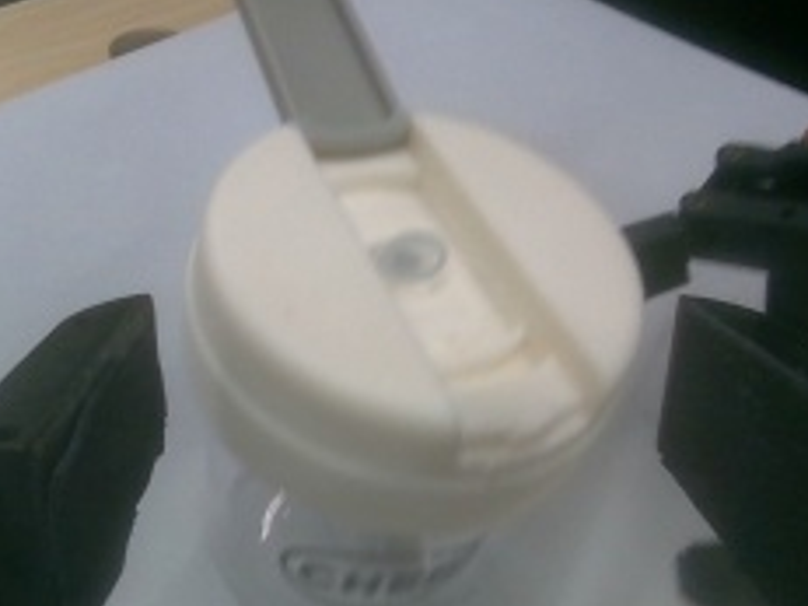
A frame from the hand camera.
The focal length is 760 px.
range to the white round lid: 5.1 inches
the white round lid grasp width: 2.8 inches
